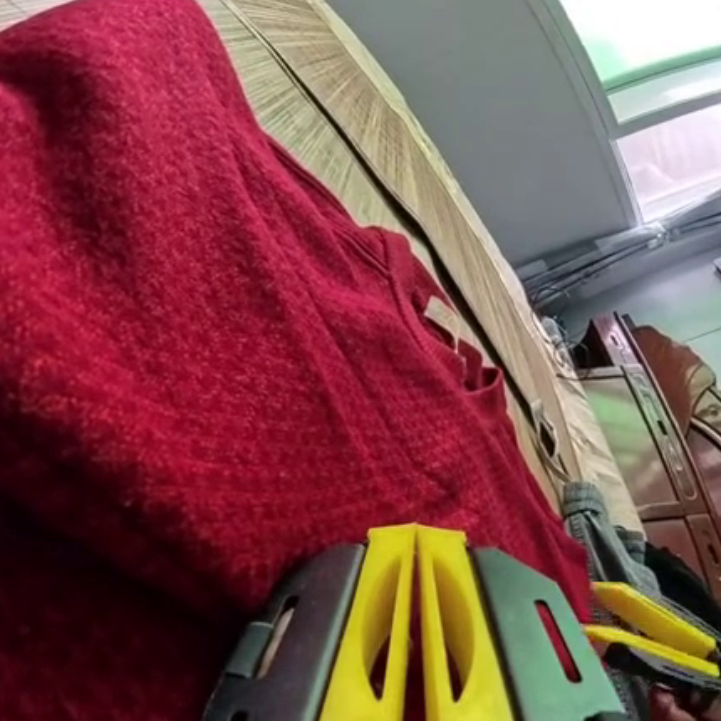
how far apart the surface at <673, 215> and the surface at <537, 294>
Report lengths in metres. Answer: 0.89
If you measured straight from the surface at <299, 260> to the surface at <601, 242> with a ruler, what would you get? Report lengths in metres. Answer: 2.59
Of the surface at <601, 242> and the surface at <220, 160>, which has the smaller depth? Answer: surface at <220, 160>
